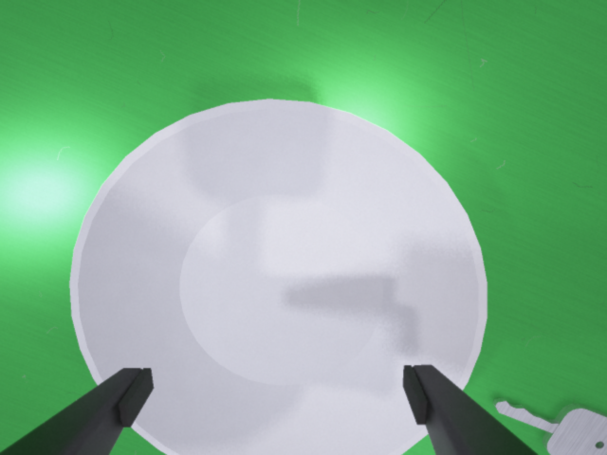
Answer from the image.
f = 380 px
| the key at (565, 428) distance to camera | 16.8 centimeters |
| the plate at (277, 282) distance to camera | 15.6 centimeters |
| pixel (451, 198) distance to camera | 12.6 centimeters |
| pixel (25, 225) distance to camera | 15.8 centimeters |
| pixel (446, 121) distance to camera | 14.4 centimeters |
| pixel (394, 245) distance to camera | 14.7 centimeters |
